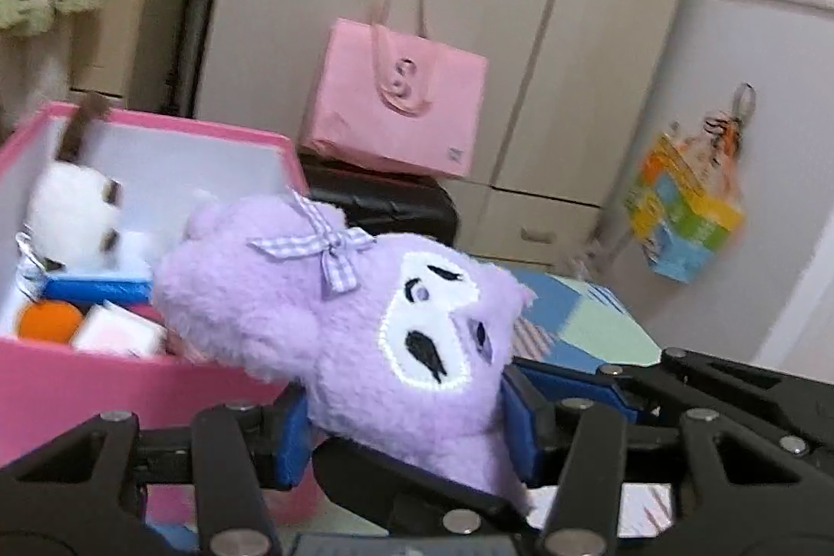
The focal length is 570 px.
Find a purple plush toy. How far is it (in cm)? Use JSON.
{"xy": [367, 338], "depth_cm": 12.9}
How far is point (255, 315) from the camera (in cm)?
12.6
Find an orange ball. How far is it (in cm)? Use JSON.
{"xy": [50, 322], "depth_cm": 27.7}
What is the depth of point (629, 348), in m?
0.527
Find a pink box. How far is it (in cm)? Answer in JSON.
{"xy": [93, 394], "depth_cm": 18.9}
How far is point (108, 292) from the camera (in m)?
0.303
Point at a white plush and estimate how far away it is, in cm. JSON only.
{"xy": [79, 216], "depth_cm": 34.0}
